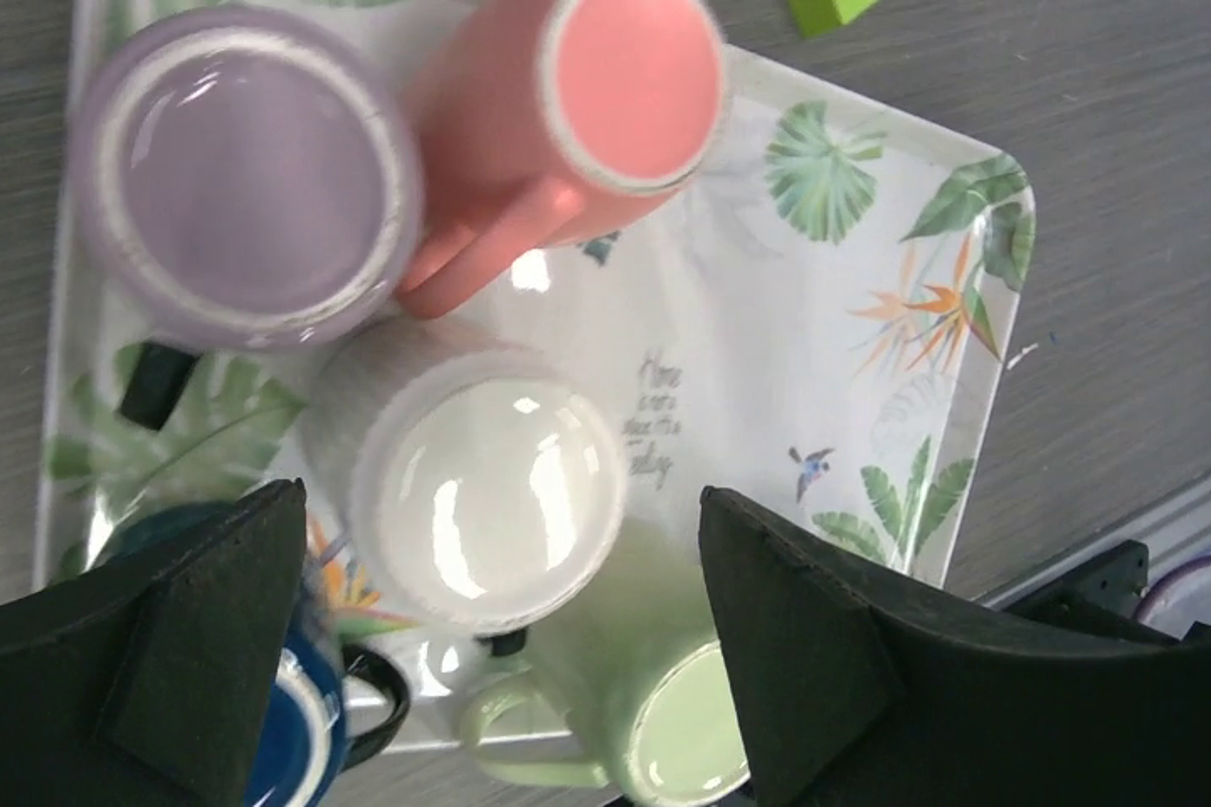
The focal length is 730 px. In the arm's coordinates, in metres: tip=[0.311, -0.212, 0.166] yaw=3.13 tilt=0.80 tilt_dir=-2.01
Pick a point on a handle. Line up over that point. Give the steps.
Handle: at (461, 259)
Spot straight below the gripper: (435, 450)
Gap right in the image: about 0.016 m
Gap up in the image: about 0.050 m
Image right, in the arm's axes = (cos(yaw), sin(yaw)) = (cos(3.13), sin(3.13)) = (-1.000, 0.012)
Image up, in the arm's axes = (-sin(yaw), cos(yaw)) = (-0.012, -1.000)
Move = gap right * image right + gap up * image up = 0.016 * (-1.000, 0.012) + 0.050 * (-0.012, -1.000) = (-0.017, -0.050) m
Target = tip + move = (0.311, -0.212) + (-0.017, -0.050) = (0.294, -0.262) m
Distance to move = sqrt((-0.017)^2 + (-0.050)^2) = 0.053 m
Lined up before moving (within 0.02 m)? 0.053 >= 0.02, so no
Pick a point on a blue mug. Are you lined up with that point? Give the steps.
Blue mug: at (306, 748)
Spot straight below the gripper: (435, 450)
Gap right in the image: about -0.035 m
Gap up in the image: about -0.088 m
Image right, in the arm's axes = (cos(yaw), sin(yaw)) = (cos(3.13), sin(3.13)) = (-1.000, 0.012)
Image up, in the arm's axes = (-sin(yaw), cos(yaw)) = (-0.012, -1.000)
Move = gap right * image right + gap up * image up = -0.035 * (-1.000, 0.012) + (-0.088) * (-0.012, -1.000) = (0.036, 0.088) m
Target = tip + move = (0.311, -0.212) + (0.036, 0.088) = (0.347, -0.124) m
Distance to move = sqrt(0.036^2 + 0.088^2) = 0.095 m
Lined up (within 0.02 m)? 0.095 >= 0.02, so no
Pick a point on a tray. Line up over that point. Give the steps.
Tray: at (777, 327)
Spot straight below the gripper: (435, 450)
Gap right in the image: about 0.200 m
Gap up in the image: about 0.024 m
Image right, in the arm's axes = (cos(yaw), sin(yaw)) = (cos(3.13), sin(3.13)) = (-1.000, 0.012)
Image up, in the arm's axes = (-sin(yaw), cos(yaw)) = (-0.012, -1.000)
Move = gap right * image right + gap up * image up = 0.200 * (-1.000, 0.012) + 0.024 * (-0.012, -1.000) = (-0.200, -0.022) m
Target = tip + move = (0.311, -0.212) + (-0.200, -0.022) = (0.111, -0.234) m
Distance to move = sqrt((-0.200)^2 + (-0.022)^2) = 0.201 m
Lined up before moving (within 0.02 m)? 0.201 >= 0.02, so no
